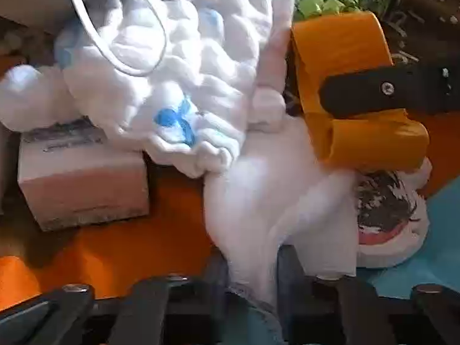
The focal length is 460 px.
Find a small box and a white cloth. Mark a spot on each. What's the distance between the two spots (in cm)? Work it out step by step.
Small box: pixel (73, 179), depth ≈ 17.3 cm
White cloth: pixel (276, 199), depth ≈ 16.7 cm
Difference in the image plane ≈ 8.0 cm
Depth difference = 17.3 - 16.7 = 0.6 cm
Total distance = √(difference in the image plane² + depth difference²) = √(8.0² + 0.6²) = 8.0 cm
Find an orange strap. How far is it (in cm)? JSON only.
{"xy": [334, 42], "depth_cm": 20.1}
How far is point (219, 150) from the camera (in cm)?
17.8
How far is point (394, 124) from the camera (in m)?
0.175
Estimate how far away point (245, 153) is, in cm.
19.0
